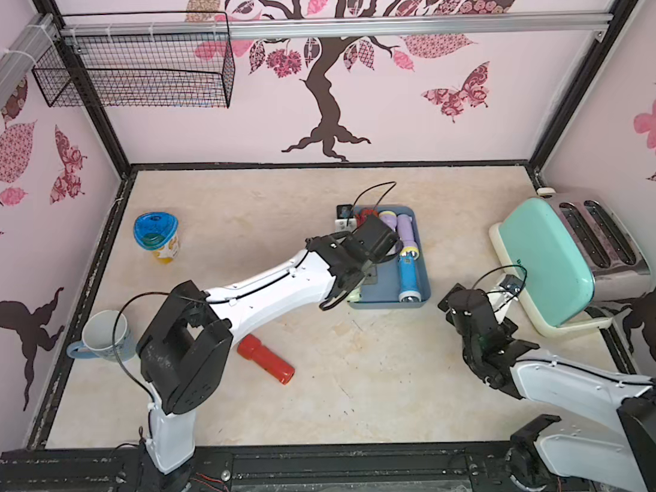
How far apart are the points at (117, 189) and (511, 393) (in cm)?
109.8
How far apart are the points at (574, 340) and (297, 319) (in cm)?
58.2
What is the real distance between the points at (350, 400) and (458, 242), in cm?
46.7
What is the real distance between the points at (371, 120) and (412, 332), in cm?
57.2
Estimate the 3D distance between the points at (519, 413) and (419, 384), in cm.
19.0
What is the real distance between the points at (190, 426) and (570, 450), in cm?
52.0
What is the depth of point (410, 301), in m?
0.945
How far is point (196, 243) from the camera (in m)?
1.054
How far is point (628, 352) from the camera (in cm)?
94.3
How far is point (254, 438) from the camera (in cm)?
79.6
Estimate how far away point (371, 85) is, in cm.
110.6
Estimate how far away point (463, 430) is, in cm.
80.6
